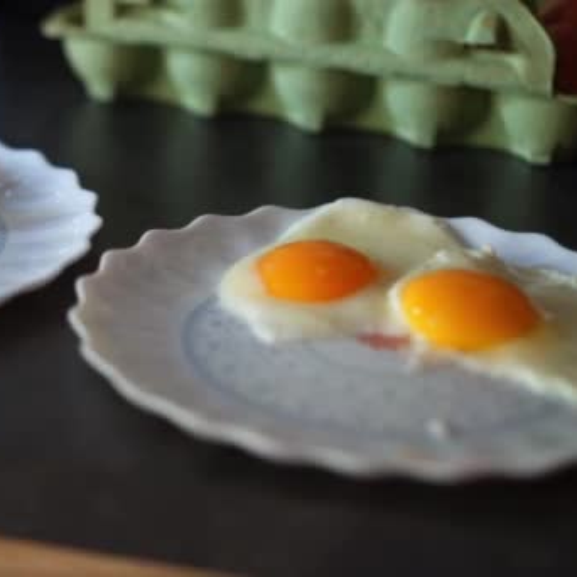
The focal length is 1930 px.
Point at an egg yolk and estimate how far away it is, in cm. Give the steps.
Location: (466, 309)
Opposite edges: (400, 302), (539, 318)
Apparent span = √((539 − 400)² + (318 − 302)²) = 140 px
Physical span ≈ 4.3 cm
Depth = focal length × physical span ÷ apparent span = 1930 × 4.3 ÷ 140 = 59.3 cm
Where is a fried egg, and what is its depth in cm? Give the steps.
Location: (333, 270)
Opposite edges: (228, 311), (447, 226)
Apparent span = √((447 − 228)² + (311 − 226)²) = 235 px
Physical span ≈ 7.6 cm
Depth = focal length × physical span ÷ apparent span = 1930 × 7.6 ÷ 235 = 62.4 cm
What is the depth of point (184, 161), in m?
0.774
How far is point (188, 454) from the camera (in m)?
0.571
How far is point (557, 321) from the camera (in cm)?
60.1
